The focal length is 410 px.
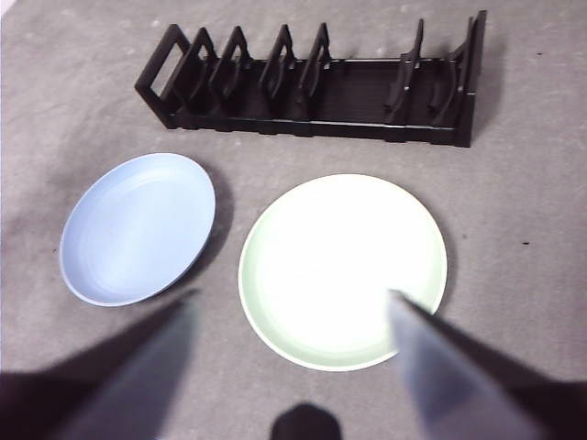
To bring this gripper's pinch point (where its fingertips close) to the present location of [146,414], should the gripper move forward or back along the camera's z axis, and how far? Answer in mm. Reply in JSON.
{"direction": "back", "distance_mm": 41}

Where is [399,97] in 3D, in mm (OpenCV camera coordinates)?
(112, -138, 472)

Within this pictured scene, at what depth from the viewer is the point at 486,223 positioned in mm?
401

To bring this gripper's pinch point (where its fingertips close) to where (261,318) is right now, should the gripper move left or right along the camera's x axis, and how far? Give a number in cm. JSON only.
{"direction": "left", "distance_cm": 3.9}

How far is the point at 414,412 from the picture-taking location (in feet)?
1.12

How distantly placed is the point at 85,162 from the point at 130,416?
588mm

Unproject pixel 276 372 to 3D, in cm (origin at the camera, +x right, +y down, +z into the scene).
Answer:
(-2.3, 14.3, 38.5)

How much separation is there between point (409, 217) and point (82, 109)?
54.0 centimetres

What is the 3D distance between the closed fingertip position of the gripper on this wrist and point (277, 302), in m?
0.29

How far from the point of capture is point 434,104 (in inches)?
18.24

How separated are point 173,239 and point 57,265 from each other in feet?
0.53

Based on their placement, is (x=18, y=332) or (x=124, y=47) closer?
(x=18, y=332)

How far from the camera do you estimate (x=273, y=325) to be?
0.41 meters

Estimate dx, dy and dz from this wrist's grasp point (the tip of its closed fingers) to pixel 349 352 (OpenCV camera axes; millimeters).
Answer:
(45, 96, 243)

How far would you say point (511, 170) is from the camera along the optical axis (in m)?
0.42

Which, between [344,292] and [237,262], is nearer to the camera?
[344,292]

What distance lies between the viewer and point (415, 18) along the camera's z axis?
0.56 metres

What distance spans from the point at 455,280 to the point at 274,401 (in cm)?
19.8

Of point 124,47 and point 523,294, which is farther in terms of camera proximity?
point 124,47

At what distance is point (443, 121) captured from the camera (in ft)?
1.45

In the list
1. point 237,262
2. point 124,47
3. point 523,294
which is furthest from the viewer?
point 124,47

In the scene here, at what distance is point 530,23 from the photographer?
1.648 ft

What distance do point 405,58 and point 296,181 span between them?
7.68 inches

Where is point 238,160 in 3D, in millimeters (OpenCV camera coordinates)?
(-78, -73, 523)

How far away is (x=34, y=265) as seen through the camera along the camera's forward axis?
52.5 cm

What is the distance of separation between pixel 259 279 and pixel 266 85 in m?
0.22

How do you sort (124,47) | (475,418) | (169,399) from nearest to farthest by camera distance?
(475,418), (169,399), (124,47)
